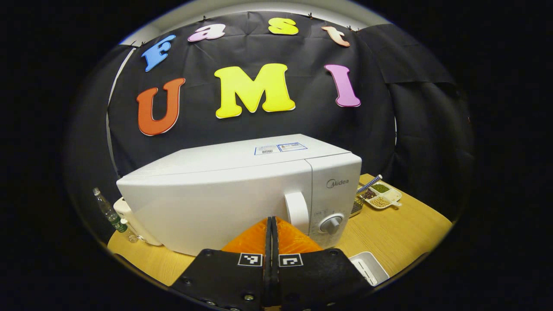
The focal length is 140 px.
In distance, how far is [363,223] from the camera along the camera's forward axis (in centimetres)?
26.9

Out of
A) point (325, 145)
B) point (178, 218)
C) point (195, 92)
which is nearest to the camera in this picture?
point (178, 218)

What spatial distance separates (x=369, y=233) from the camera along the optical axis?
0.742ft

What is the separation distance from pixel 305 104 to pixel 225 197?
57.3cm

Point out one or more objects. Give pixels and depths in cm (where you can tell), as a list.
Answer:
- small bottle [110, 214]
- white appliance [135, 223]
- white microwave [233, 190]: 13.0 cm
- wooden table [406, 224]

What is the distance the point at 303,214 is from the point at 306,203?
0.024 metres

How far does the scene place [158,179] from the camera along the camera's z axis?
0.422ft

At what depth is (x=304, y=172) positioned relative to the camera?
13.4cm

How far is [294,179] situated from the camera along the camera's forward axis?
135 mm

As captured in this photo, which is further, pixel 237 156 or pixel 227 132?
pixel 227 132

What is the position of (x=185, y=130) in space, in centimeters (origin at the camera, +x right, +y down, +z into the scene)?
(-38.3, -13.3, 49.4)

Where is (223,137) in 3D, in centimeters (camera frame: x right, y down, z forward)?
(-21.8, -9.7, 54.3)

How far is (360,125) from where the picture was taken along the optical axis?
1.955 feet

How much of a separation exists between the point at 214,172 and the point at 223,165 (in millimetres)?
22

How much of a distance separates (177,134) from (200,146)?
12.8 cm

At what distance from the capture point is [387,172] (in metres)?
0.624

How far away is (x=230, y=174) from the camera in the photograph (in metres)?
0.134

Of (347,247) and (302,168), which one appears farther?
(347,247)
